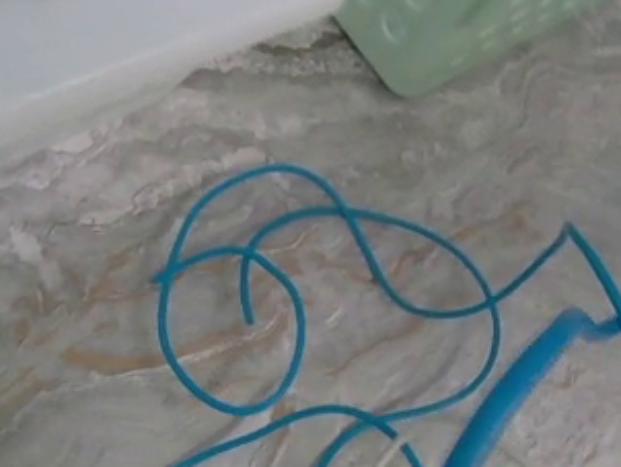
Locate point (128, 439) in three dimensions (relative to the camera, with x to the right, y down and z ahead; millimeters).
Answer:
(-39, 44, 179)

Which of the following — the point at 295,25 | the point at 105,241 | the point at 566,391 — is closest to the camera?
the point at 295,25

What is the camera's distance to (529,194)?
0.819 ft

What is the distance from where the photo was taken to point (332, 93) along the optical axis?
239mm

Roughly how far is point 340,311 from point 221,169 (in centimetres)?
4.9

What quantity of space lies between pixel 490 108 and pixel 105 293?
13.7 centimetres

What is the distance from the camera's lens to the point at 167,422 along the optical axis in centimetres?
18.3

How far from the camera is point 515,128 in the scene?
25.9 cm

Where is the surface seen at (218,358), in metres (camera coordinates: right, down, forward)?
(-0.021, 0.029, 0.193)

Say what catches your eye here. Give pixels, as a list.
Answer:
- blue cable (344, 212)

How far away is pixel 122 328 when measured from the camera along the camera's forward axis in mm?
189

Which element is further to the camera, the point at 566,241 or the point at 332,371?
the point at 566,241

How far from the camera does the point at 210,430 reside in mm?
185

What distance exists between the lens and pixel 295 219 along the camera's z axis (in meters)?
0.216

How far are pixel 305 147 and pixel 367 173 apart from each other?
0.019m

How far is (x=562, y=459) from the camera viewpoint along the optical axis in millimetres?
214

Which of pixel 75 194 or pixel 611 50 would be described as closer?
pixel 75 194

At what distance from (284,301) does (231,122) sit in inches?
2.06
